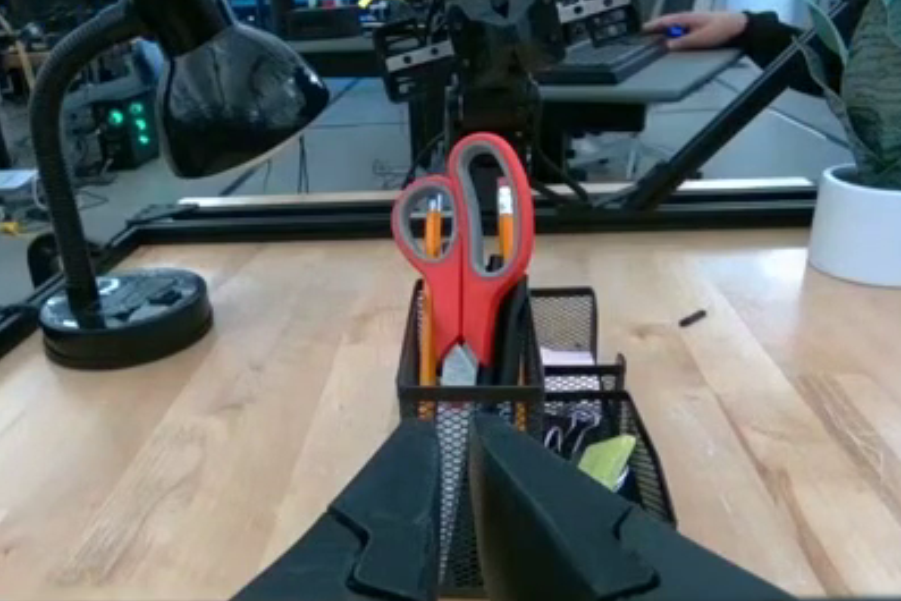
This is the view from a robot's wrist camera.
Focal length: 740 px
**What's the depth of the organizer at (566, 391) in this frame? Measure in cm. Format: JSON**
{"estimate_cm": 36.2}

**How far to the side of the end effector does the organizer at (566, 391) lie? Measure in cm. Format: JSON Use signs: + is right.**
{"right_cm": 8.1}

